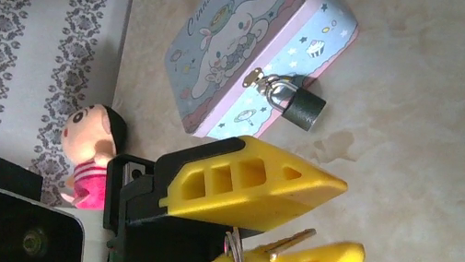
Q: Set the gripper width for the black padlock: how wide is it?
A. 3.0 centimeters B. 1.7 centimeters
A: A.
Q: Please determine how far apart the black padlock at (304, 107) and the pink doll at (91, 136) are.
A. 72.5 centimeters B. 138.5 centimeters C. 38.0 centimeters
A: C.
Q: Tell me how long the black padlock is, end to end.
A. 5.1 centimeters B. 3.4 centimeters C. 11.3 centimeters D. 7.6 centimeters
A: A.
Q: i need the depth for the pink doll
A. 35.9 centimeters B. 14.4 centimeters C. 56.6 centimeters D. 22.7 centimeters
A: C.
